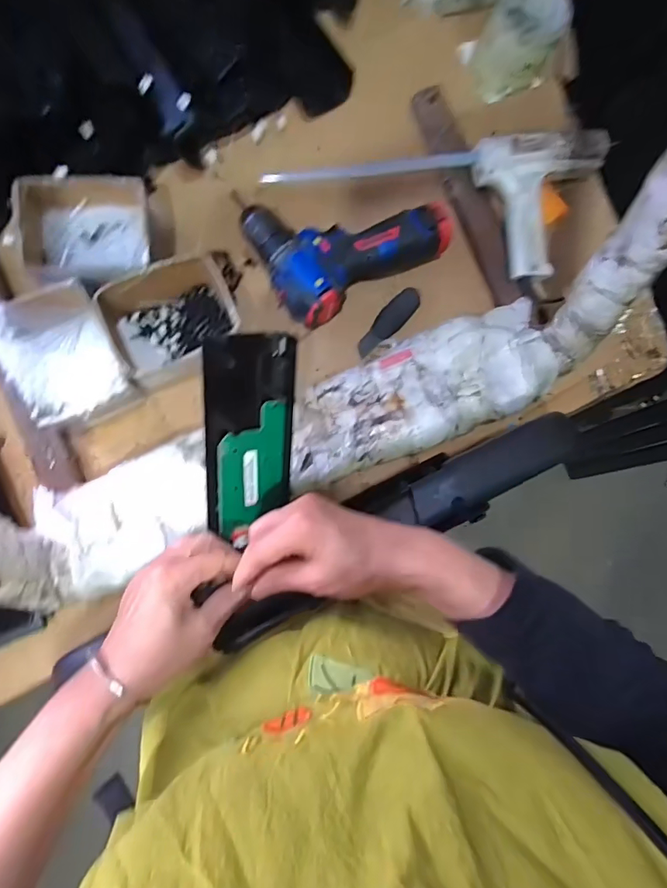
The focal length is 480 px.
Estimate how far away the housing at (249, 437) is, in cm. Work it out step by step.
Edge pixels: (233, 335), (233, 542)
Physical span ≈ 16.5 cm
Span in pixels = 542 - 335 = 207 px
Depth = focal length × physical span / span in pixels = 480 × 16.5 / 207 = 38.3 cm
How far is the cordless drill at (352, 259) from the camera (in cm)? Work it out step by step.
Edge pixels: (242, 233), (453, 231)
Physical span ≈ 23.7 cm
Span in pixels = √((453 - 242)² + (233 - 231)²) = 211 px
Depth = focal length × physical span / span in pixels = 480 × 23.7 / 211 = 53.9 cm
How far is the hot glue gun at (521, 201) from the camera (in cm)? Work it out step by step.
Edge pixels: (540, 132), (540, 280)
Physical span ≈ 17.4 cm
Span in pixels = 280 - 132 = 148 px
Depth = focal length × physical span / span in pixels = 480 × 17.4 / 148 = 56.4 cm
